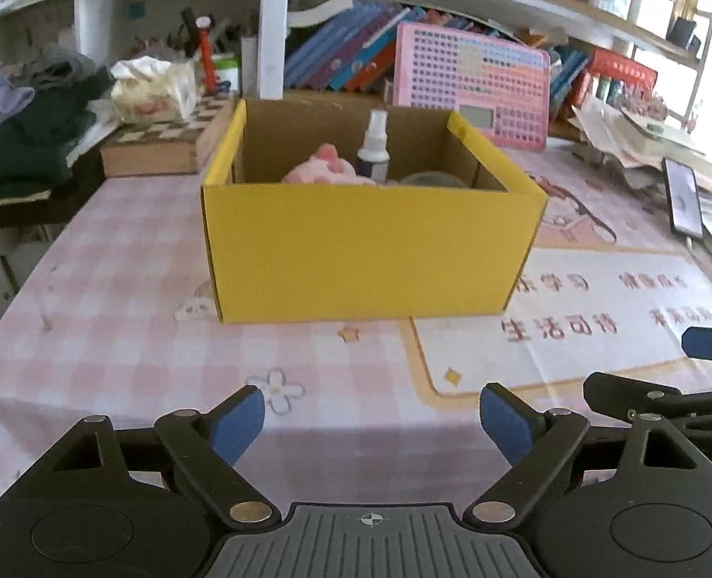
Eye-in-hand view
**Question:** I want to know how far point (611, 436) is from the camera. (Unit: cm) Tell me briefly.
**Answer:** Around 7.8 centimeters.

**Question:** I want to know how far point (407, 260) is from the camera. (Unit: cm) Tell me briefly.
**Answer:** Around 29.4 centimeters.

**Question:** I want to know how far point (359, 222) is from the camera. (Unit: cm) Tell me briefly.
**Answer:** Around 26.7 centimeters.

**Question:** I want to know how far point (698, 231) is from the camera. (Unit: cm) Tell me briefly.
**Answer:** Around 51.4 centimeters.

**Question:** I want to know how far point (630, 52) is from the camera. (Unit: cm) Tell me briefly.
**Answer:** Around 84.3 centimeters.

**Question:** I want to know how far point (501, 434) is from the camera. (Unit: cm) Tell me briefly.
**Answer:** Around 11.4 centimeters.

